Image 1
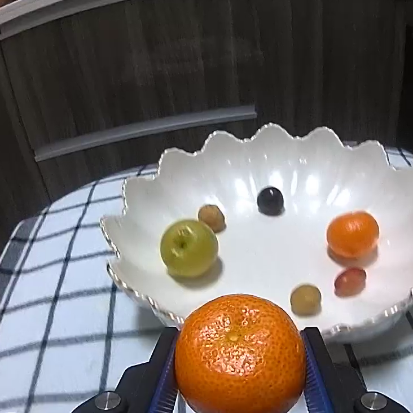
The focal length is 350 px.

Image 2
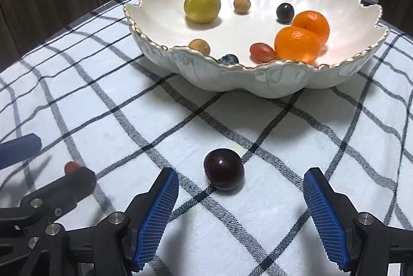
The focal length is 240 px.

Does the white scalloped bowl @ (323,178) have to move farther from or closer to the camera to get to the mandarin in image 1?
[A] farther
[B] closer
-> [B]
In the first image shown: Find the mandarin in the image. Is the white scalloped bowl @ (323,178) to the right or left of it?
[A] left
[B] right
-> [B]
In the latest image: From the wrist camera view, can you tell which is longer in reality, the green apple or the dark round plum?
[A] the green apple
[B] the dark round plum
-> [A]
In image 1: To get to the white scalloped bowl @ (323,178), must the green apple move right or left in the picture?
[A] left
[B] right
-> [B]
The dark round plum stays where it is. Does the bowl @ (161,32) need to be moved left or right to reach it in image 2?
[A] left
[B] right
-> [B]
